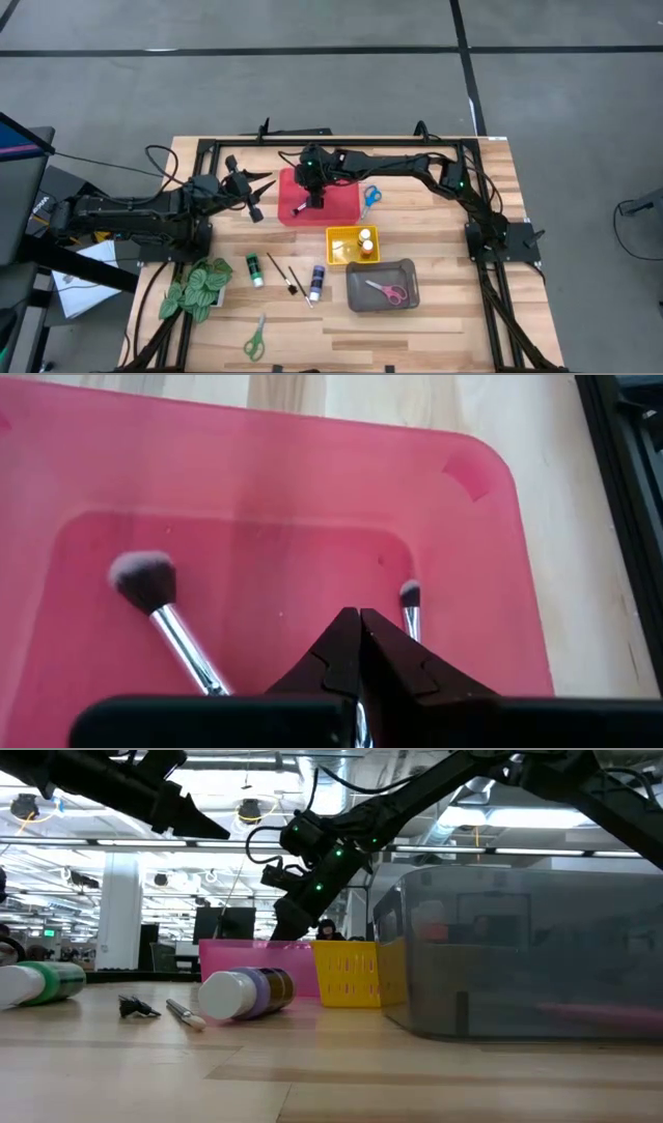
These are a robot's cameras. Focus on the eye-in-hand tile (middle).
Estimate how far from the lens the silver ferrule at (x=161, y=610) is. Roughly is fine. That's 6 in.
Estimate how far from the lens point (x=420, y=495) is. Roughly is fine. That's 6 in.
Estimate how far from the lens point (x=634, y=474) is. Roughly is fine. That's 9 in.
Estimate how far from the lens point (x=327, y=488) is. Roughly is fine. That's 6 in.
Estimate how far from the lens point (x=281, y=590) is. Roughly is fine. That's 7 in.
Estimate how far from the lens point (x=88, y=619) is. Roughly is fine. That's 6 in.
